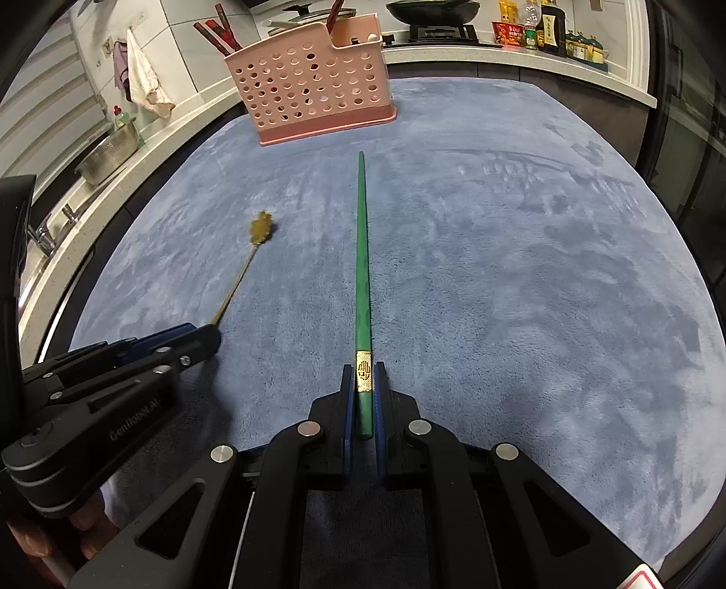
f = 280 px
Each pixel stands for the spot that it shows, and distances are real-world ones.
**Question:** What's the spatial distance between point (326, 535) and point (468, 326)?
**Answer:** 0.117 m.

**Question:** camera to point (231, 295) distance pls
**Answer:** 0.176 m.

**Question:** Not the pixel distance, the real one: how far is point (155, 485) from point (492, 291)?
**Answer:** 0.230 m.

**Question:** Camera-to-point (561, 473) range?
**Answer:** 0.080 m.

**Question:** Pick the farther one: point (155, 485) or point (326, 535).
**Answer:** Point (155, 485).

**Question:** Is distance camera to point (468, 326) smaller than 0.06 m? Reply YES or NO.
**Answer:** NO.

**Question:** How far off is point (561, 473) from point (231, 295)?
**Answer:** 0.213 m.

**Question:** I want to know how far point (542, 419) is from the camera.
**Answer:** 0.097 m.

